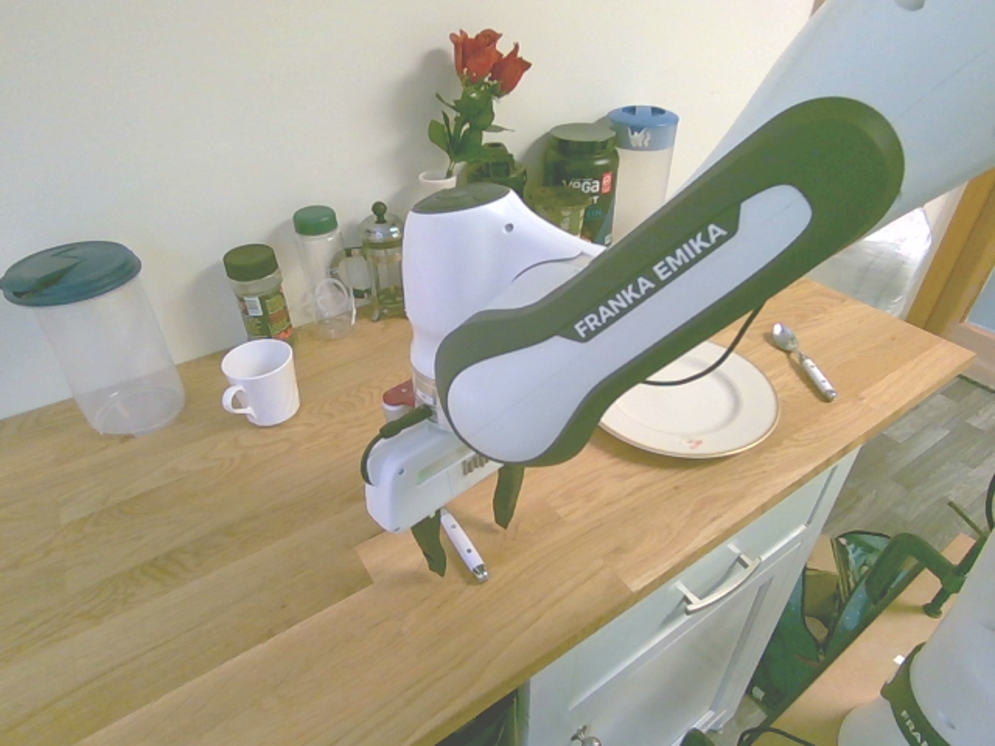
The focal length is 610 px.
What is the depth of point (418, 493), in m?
0.485
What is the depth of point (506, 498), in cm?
60.1
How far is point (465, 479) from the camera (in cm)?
52.1
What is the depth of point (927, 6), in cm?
23.2
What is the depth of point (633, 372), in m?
0.298
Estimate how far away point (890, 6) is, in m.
0.239
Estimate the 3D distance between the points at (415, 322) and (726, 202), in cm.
24.2
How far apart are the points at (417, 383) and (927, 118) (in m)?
0.344
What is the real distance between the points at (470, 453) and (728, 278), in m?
0.296
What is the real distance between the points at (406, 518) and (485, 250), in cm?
22.3
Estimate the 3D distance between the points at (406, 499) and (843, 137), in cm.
36.9
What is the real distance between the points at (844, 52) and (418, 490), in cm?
38.3
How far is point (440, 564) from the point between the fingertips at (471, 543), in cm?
5.2
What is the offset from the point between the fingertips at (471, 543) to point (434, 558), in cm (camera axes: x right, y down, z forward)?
-3.2, 0.0, -4.9
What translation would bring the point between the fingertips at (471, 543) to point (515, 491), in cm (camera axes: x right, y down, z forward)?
4.3, -5.1, -0.3
